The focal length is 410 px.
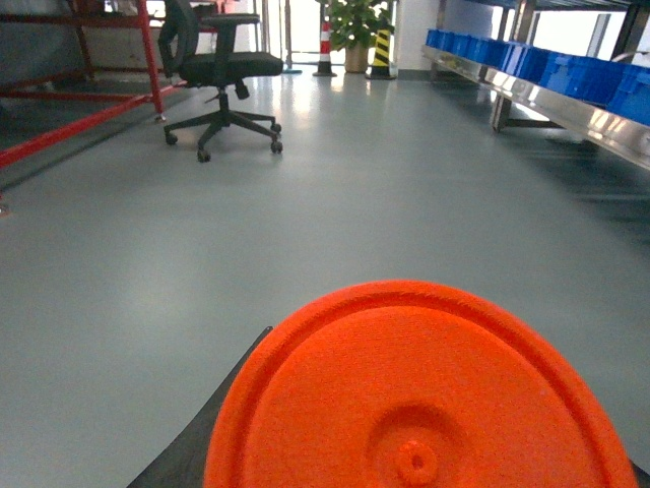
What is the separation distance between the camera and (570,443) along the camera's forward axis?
7.1 centimetres

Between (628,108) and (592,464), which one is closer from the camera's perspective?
(592,464)

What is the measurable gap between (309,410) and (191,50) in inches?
83.92

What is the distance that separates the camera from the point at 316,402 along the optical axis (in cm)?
7.8

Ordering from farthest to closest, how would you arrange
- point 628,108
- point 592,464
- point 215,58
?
1. point 215,58
2. point 628,108
3. point 592,464

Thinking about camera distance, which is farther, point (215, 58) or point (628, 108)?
point (215, 58)

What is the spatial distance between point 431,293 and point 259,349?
34 millimetres

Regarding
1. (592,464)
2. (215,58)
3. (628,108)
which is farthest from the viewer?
(215,58)

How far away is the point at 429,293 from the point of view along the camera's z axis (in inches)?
2.93

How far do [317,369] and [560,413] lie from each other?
4.4 centimetres

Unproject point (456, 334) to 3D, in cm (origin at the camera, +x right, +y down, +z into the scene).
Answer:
(2.3, 1.5, 7.5)

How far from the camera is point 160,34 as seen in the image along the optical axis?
1885mm

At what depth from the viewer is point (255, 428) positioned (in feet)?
0.251

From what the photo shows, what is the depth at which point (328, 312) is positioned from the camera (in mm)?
76

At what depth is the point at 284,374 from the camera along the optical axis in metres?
0.078

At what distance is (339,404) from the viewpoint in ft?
0.256

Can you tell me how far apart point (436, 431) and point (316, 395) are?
0.023 meters

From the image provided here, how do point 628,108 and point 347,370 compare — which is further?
point 628,108

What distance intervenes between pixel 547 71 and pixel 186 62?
62.51 inches

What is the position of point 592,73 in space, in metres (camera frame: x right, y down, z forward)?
(0.972, -0.672, 1.513)

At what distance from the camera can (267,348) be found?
78mm

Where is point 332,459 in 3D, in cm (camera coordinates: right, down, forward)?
(0.0, 3.7, 7.4)
